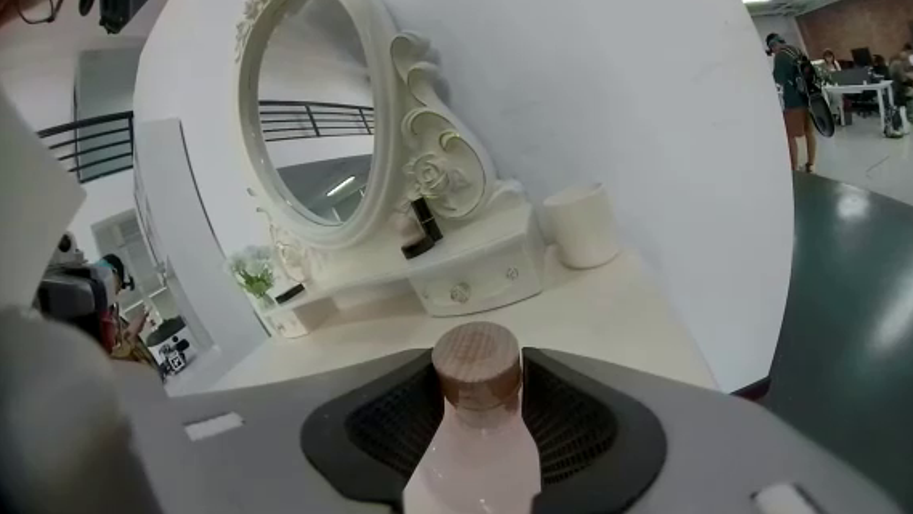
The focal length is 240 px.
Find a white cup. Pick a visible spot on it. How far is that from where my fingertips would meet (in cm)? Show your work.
Where the fingertips would meet: at (469, 341), depth ≈ 10.7 cm
White cup: at (583, 222), depth ≈ 27.9 cm
Forward = object depth - fingertip depth = 27.9 - 10.7 = 17.2 cm
Right of the fingertips ≈ 12.5 cm
Down from the fingertips ≈ -5.9 cm
Straight-line distance = √(forward² + right² + down²) = √(17.2² + 12.5² + (-5.9)²) = 22.1 cm
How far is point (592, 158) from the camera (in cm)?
34.8
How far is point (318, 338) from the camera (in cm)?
44.3
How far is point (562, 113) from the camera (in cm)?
33.6
